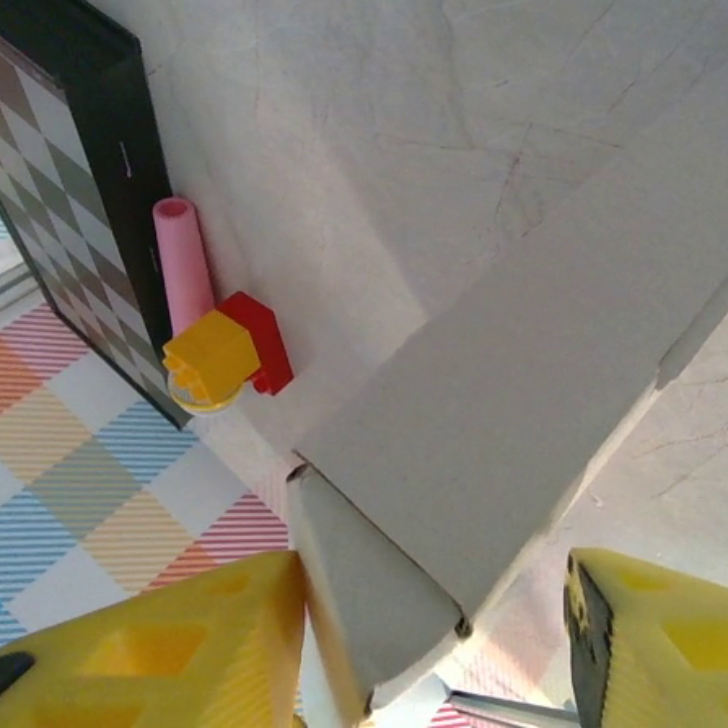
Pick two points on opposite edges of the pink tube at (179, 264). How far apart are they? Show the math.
Actual span ≈ 2.4 cm
Edge pixels: (163, 268), (204, 260)
Apparent span = sqrt((204 - 163)^2 + (268 - 260)^2) = 42 px
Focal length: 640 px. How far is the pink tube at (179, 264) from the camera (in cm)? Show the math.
Depth = focal length * actual span / apparent span = 640 * 2.4 / 42 = 36.6 cm
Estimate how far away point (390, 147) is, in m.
0.226
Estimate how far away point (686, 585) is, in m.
0.076
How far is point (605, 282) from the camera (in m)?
0.103
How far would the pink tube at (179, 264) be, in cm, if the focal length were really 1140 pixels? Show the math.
Depth = focal length * actual span / apparent span = 1140 * 2.4 / 42 = 65.1 cm
